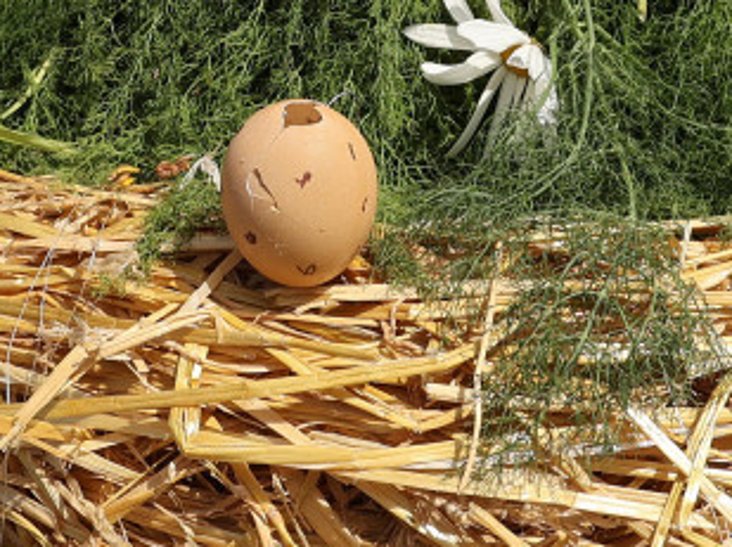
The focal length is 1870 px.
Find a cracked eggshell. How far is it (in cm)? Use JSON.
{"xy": [299, 192], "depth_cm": 52.2}
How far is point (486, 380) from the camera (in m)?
0.523
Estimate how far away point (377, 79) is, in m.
0.629
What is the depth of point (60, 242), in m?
0.562
